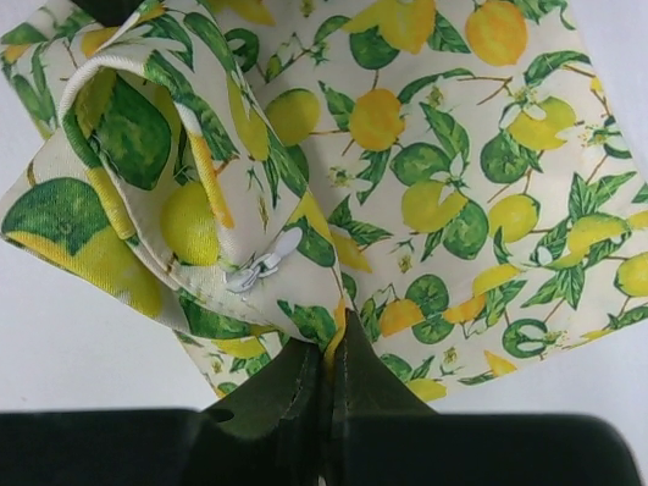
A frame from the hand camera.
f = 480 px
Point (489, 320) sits 0.212 metres from the camera.
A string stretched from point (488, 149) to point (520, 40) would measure 0.041 metres.
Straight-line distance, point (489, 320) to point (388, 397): 0.145 metres.
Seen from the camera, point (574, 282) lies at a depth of 0.203 metres.
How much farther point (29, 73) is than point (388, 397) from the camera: 0.116 metres.
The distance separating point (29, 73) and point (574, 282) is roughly 0.240 metres.
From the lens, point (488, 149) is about 0.192 metres away.
